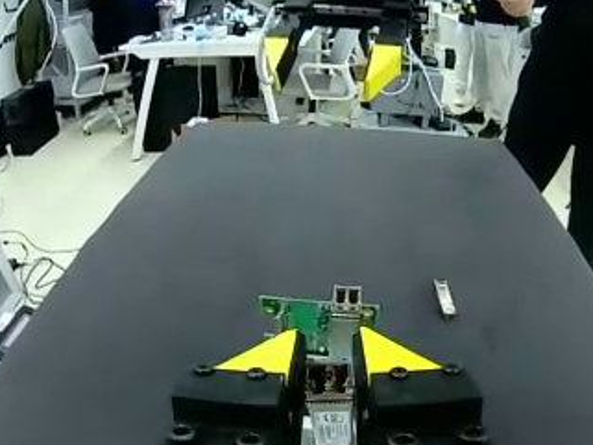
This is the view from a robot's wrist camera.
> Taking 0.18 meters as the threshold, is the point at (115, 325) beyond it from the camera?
yep
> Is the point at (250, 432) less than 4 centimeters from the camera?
nope
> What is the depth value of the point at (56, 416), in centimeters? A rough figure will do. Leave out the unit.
28
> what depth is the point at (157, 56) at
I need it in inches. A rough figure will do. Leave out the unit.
85
